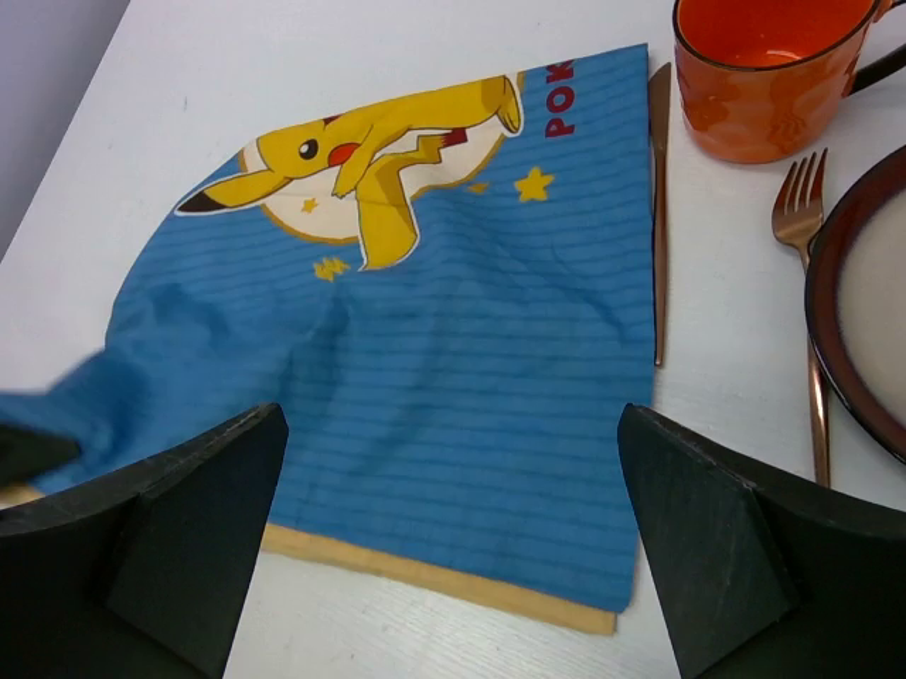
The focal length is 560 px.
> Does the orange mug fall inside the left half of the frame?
no
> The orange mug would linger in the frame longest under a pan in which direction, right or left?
right
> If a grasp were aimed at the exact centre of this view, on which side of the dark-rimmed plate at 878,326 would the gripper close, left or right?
left
